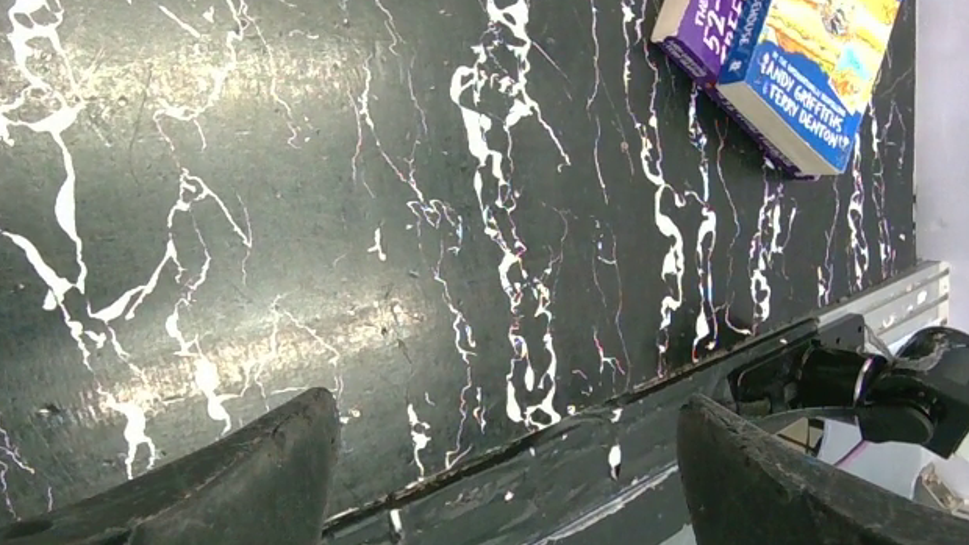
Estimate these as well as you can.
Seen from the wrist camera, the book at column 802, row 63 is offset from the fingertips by 199 millimetres to the right.
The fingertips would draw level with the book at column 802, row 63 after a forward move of 348 millimetres.
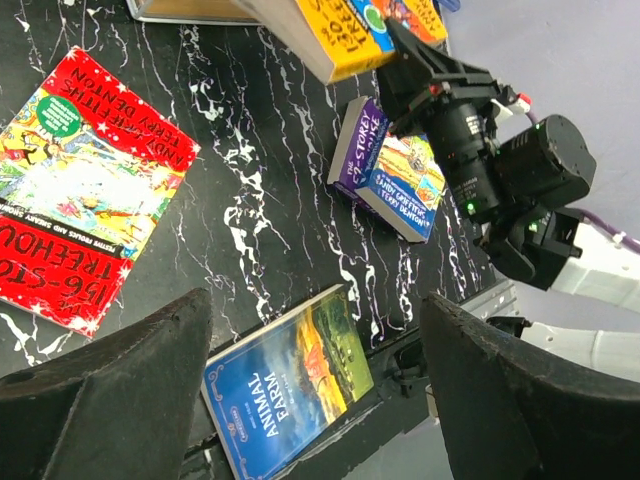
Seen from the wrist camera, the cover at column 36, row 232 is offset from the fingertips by 206 millimetres to the left.
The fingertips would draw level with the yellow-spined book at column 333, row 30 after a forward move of 291 millimetres.
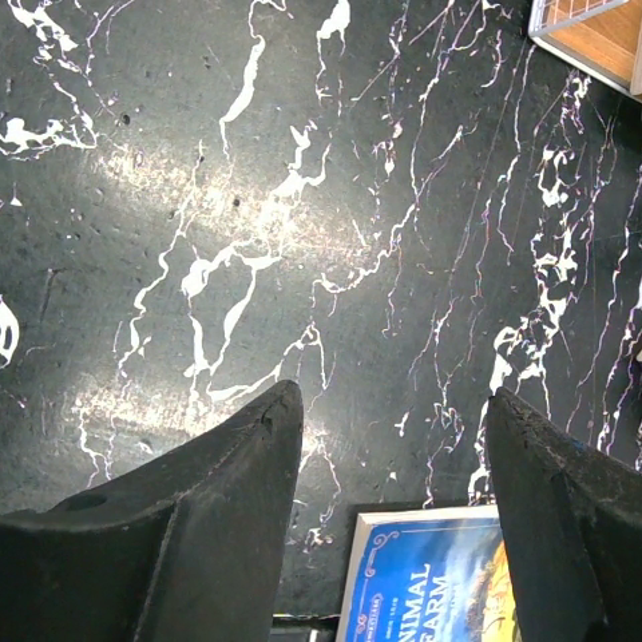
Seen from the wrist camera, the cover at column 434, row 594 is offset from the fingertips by 25 millimetres to the right.
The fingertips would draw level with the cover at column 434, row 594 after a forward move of 31 millimetres.
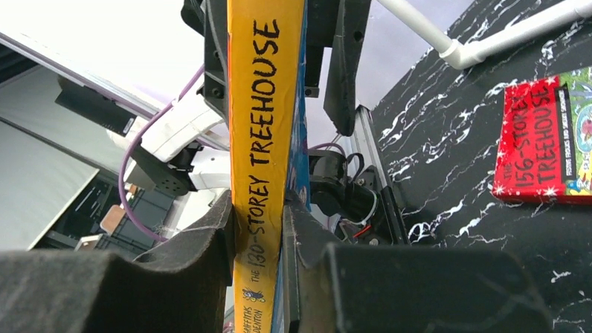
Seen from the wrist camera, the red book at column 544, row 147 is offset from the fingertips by 278 millimetres to the right.
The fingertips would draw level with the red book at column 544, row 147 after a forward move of 127 millimetres.
